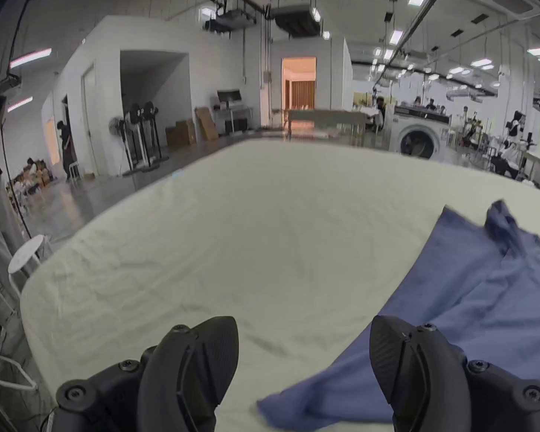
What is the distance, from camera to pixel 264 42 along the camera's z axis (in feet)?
16.999

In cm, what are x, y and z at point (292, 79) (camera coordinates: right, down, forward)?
(59.8, -467.4, 625.7)

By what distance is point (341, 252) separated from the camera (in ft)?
0.935

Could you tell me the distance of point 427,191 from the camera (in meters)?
0.458

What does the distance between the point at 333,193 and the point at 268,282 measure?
0.284 meters

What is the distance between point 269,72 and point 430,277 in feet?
24.463

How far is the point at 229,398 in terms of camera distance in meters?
0.132

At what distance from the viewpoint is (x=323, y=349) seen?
0.550ft

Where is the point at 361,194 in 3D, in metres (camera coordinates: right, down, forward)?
(0.206, -0.050, 0.445)

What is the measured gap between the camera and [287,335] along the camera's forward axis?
0.185m

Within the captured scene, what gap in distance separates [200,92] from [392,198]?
5781 millimetres

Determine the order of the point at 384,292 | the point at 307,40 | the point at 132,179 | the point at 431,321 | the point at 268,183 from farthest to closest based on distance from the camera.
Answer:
the point at 307,40 → the point at 132,179 → the point at 268,183 → the point at 384,292 → the point at 431,321

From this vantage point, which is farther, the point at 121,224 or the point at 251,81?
the point at 251,81

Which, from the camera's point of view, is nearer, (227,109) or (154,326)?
(154,326)

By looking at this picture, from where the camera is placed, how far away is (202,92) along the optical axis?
4.835 metres

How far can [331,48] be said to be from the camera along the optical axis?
502.0 centimetres

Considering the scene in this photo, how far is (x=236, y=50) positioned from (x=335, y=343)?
7.480 m

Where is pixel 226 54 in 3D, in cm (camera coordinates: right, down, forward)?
(-148.8, -481.6, 510.7)

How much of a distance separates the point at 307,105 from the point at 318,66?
57.37 inches

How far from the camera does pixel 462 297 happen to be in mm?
178

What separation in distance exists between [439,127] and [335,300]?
2.139m

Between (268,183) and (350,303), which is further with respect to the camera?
(268,183)

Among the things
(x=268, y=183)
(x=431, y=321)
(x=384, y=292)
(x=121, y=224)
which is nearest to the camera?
(x=431, y=321)
